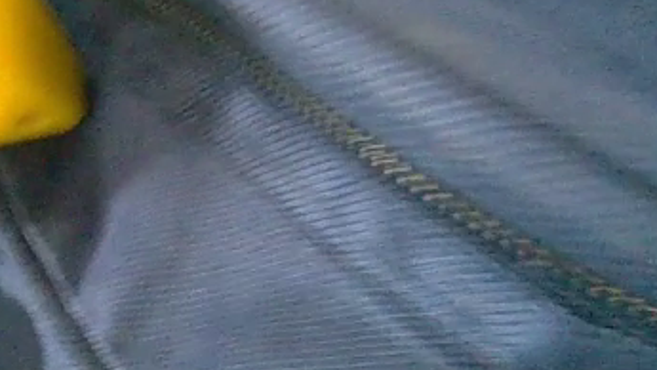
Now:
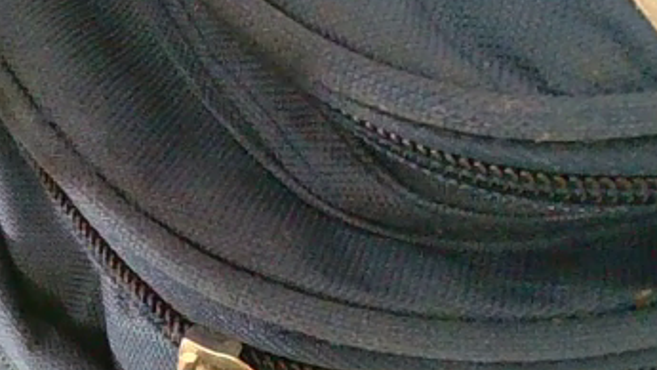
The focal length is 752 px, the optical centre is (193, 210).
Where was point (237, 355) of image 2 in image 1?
out of view
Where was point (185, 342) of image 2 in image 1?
out of view
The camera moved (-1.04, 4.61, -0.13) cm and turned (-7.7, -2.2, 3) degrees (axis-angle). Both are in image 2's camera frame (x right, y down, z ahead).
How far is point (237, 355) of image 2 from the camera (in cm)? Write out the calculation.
In image 1: out of view, so can't triangulate
Depth by eye ~ 9.3 cm
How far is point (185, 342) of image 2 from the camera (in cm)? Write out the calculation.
In image 1: out of view, so can't triangulate
Depth by eye ~ 9.4 cm
